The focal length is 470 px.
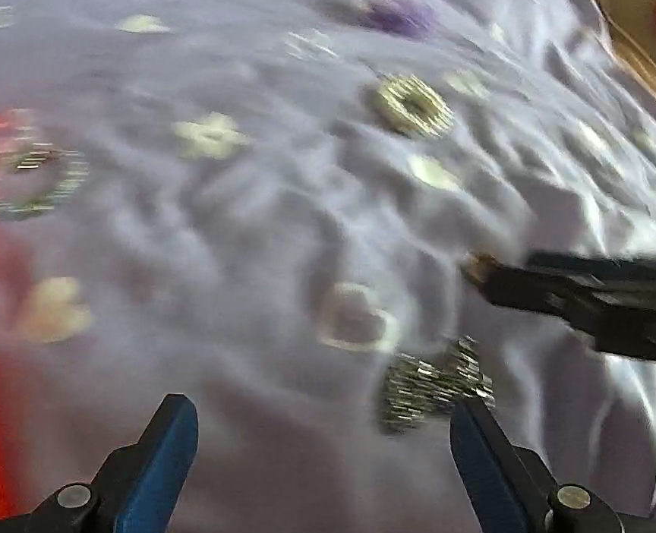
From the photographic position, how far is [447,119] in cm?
33.7

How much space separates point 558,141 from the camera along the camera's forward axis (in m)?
0.38

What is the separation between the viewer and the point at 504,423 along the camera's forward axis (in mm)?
188

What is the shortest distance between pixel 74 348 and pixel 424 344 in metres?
0.15

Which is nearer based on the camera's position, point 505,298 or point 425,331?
point 505,298

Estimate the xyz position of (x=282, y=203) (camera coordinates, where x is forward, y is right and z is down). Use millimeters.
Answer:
(253, -25, -35)

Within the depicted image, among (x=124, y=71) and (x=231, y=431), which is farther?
(x=124, y=71)

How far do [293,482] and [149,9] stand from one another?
0.38 metres

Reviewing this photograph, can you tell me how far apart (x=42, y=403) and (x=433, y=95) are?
13.15 inches

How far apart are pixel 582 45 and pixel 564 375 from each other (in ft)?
2.32

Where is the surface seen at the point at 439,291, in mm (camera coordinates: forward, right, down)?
(237, 58, 12)

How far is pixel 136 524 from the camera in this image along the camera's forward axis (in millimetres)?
68

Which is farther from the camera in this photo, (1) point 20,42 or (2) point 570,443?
(1) point 20,42

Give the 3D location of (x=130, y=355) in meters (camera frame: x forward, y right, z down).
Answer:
(0.179, -0.081, 0.036)

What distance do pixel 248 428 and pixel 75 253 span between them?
12.4 cm

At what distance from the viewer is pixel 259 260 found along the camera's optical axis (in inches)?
8.92

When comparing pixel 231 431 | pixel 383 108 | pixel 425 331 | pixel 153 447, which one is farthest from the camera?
pixel 383 108

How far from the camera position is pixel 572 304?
0.528 feet

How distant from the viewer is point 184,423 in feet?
0.34

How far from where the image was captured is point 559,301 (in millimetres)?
169

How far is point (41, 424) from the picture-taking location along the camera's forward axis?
14.9 centimetres

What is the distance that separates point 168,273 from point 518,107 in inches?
13.39

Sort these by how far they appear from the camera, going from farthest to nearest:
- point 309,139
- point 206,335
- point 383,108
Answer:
point 383,108 → point 309,139 → point 206,335
